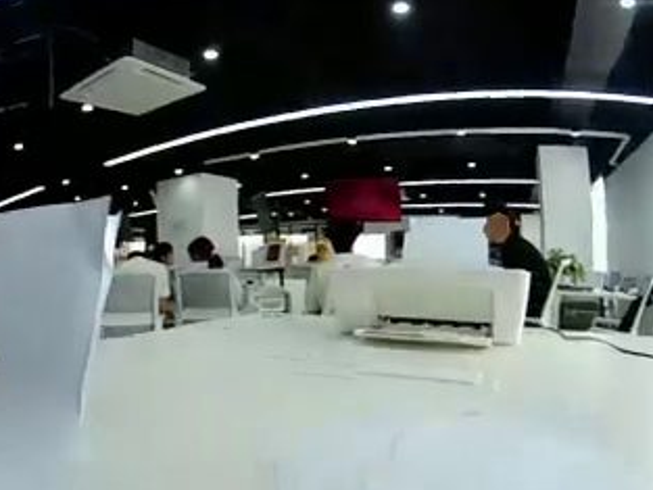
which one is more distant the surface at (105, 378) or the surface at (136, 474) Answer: The surface at (105, 378).
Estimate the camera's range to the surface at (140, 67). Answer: 297.1 centimeters.
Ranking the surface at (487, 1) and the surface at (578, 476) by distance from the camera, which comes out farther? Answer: The surface at (487, 1).
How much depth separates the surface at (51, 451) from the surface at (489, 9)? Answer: 265.7 centimeters.
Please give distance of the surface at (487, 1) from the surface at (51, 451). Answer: 362.6 centimeters.
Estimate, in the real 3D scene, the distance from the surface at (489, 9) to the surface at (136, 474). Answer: 368.3 centimeters.
